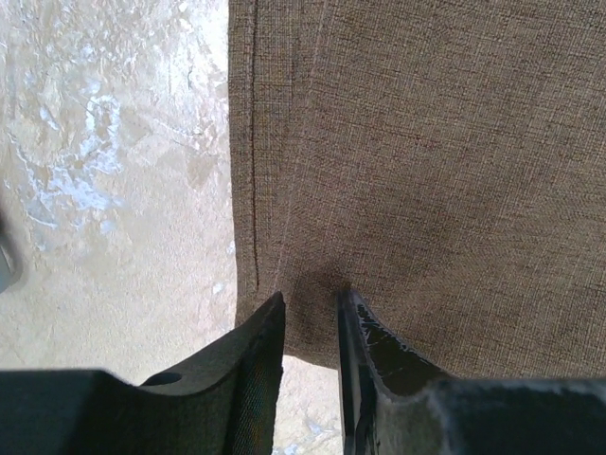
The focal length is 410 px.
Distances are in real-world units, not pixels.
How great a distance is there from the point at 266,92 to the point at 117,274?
105 mm

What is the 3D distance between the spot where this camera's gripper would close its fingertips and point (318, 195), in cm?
3.8

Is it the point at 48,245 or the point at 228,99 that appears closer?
the point at 228,99

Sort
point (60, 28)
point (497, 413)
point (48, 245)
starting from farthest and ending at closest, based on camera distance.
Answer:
1. point (48, 245)
2. point (60, 28)
3. point (497, 413)

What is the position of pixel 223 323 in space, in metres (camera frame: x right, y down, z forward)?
(-0.035, 0.043, 0.187)

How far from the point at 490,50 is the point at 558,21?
21 mm

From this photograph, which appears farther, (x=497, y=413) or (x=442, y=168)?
(x=442, y=168)

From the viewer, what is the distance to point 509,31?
0.122 m

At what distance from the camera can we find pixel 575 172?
131 millimetres

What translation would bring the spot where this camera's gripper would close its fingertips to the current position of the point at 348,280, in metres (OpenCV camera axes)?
(0.013, -0.006, 0.011)

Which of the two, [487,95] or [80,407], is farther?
[487,95]

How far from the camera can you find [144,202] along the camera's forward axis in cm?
17.1

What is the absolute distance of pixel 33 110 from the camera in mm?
164

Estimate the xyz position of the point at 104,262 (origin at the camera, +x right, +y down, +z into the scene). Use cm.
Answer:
(-8.6, 1.5, 18.5)

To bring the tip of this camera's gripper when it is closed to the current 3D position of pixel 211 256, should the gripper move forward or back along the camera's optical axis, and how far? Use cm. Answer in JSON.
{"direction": "forward", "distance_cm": 2.7}

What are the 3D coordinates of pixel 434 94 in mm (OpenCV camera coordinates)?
(44, -44, 132)

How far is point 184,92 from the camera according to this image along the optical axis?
152 mm

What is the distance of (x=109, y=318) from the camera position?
19.6cm

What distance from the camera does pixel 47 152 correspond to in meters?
0.169

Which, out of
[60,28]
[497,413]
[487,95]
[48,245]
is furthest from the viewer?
[48,245]

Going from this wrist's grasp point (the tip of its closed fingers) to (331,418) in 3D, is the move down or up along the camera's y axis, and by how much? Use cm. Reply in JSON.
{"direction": "down", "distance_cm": 6.7}

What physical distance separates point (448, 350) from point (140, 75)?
15.8 centimetres

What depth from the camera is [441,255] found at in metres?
0.150

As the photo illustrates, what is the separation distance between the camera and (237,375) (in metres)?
0.077

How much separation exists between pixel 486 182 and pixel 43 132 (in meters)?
0.169

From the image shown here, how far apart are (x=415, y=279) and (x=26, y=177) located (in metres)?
0.163
